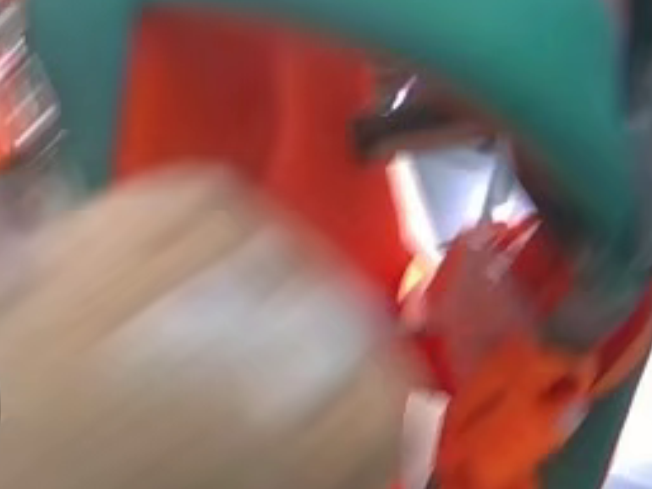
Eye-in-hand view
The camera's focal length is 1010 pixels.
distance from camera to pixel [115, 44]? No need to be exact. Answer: Somewhere near 7 in.
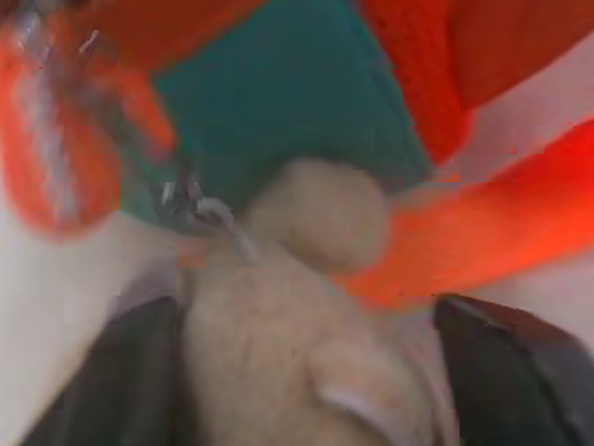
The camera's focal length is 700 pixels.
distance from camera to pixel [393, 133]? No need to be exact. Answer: Somewhere near 5 in.
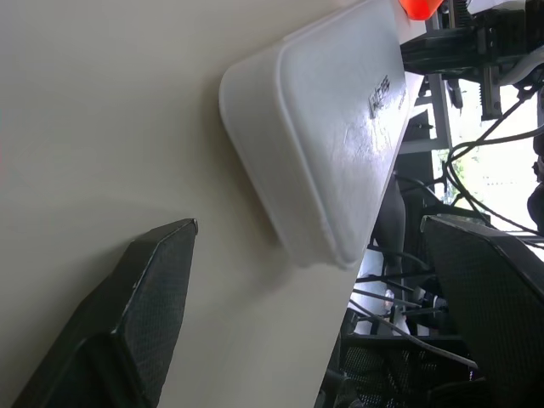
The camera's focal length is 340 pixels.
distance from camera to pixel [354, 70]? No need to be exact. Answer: Somewhere near 5 in.
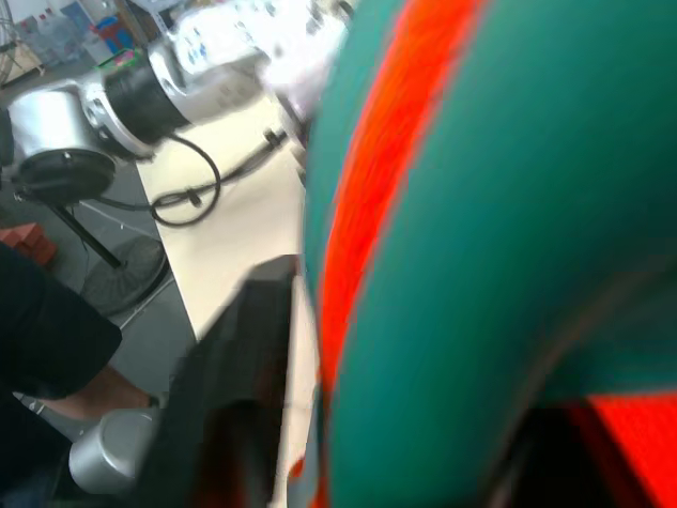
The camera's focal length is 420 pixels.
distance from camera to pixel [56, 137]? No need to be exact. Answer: Somewhere near 11 in.
